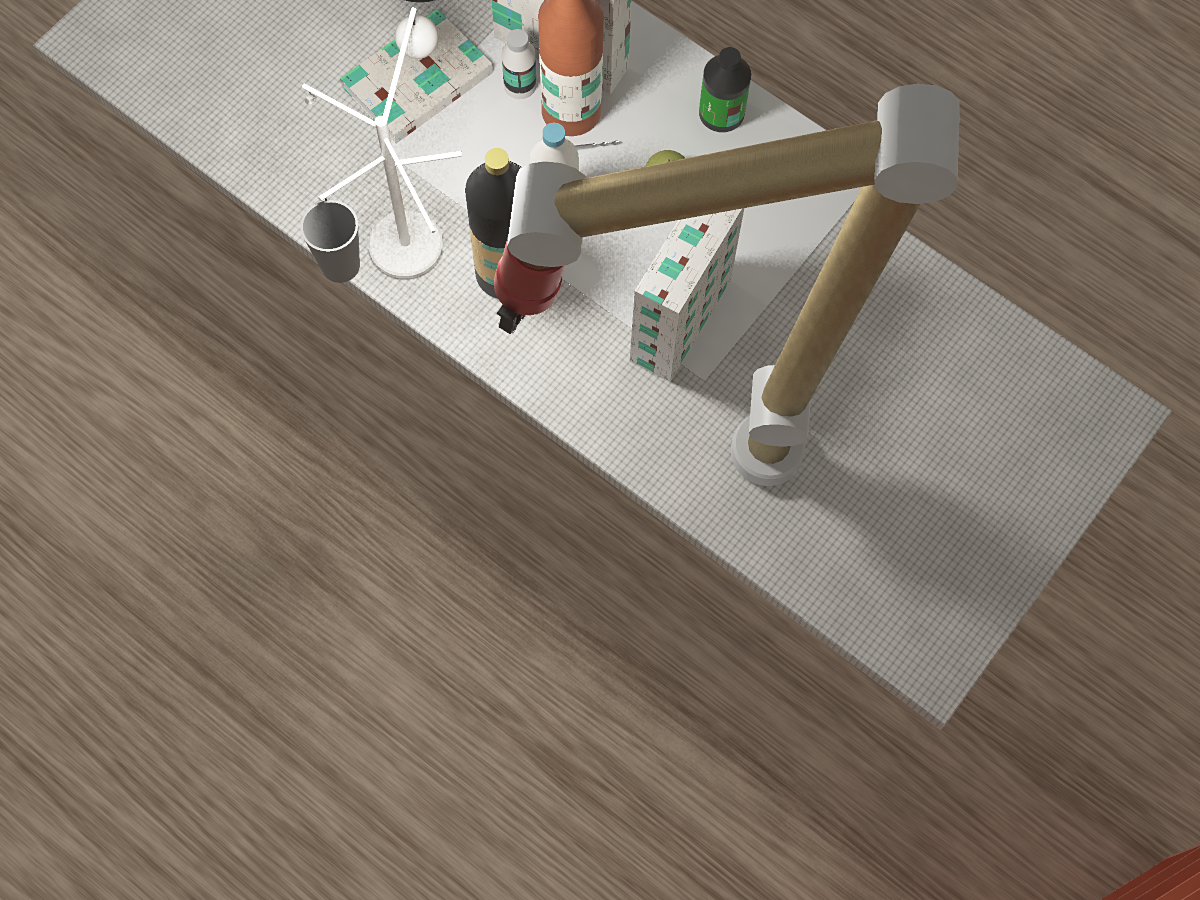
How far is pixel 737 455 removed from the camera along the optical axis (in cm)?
226.4

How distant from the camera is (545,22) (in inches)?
88.64

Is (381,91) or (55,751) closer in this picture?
(381,91)

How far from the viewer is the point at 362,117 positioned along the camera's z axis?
2.109 metres

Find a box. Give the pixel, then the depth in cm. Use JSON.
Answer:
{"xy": [682, 290], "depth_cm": 214.1}

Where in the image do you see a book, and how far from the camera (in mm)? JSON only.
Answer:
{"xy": [418, 79], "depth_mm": 2472}

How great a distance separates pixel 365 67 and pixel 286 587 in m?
0.930

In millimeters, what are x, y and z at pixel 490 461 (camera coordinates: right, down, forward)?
(-194, 20, 3005)

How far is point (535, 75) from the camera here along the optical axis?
246.5 cm

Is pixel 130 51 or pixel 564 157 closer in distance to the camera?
pixel 564 157

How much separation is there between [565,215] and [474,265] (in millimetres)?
673

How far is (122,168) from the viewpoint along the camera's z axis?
3.204 meters

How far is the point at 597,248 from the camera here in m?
2.406

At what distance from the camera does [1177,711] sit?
2.862m

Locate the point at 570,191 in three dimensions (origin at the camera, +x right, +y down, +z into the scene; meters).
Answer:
(-0.029, -0.257, 1.689)

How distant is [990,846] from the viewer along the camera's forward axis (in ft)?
9.118

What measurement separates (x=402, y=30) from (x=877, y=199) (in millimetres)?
847

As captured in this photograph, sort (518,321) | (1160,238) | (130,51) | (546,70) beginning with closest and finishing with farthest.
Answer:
(518,321), (546,70), (130,51), (1160,238)

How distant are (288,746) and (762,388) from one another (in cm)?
115.5
